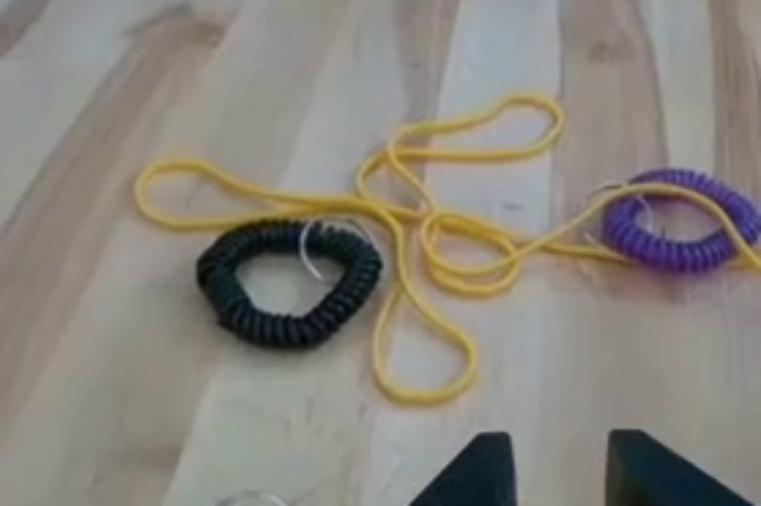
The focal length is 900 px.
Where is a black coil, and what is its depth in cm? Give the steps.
Location: (283, 332)
Endpoints: (198, 284), (376, 284)
Span in the image = 376 − 198 = 178 px
Physical span ≈ 5.0 cm
Distance = focal length × physical span ÷ span in the image = 900 × 5.0 ÷ 178 = 25.3 cm
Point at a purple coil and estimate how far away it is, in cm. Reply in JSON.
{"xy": [658, 253], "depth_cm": 28.1}
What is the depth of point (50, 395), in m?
0.230
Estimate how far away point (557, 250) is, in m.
0.287
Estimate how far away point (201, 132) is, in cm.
31.2
